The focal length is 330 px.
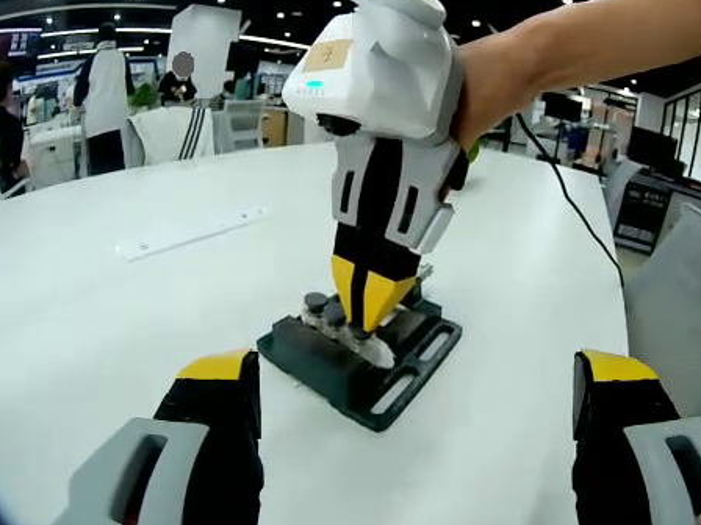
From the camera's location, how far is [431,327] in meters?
0.309

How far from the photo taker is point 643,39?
0.103 metres

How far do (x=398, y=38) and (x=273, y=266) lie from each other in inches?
13.97

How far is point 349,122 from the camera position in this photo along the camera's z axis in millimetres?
142

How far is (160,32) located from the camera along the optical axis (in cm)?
452.6

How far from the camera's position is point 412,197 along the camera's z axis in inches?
7.10

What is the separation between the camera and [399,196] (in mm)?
183

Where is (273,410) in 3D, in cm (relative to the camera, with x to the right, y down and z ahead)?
(-6.2, 11.3, 23.2)

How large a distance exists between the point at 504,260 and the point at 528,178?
2.764ft

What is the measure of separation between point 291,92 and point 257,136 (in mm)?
3409

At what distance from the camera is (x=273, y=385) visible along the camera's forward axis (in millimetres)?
254

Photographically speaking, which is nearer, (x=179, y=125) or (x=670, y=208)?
(x=179, y=125)

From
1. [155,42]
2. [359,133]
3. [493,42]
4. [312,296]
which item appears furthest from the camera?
[155,42]

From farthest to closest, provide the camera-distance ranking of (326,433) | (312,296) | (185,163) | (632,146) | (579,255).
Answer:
(632,146) → (185,163) → (579,255) → (312,296) → (326,433)

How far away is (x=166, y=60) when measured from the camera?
4527 mm

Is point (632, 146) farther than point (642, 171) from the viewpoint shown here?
Yes

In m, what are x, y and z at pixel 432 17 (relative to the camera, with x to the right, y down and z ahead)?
(0.029, -0.097, 0.103)

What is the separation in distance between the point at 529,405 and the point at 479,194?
0.691m

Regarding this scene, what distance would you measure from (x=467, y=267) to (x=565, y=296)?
0.147 m

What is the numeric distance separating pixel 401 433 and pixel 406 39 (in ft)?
0.784

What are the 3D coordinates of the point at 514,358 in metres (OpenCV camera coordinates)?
(0.151, 0.098, 0.281)

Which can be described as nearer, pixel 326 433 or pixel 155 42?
pixel 326 433

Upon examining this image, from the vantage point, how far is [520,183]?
100.9 centimetres
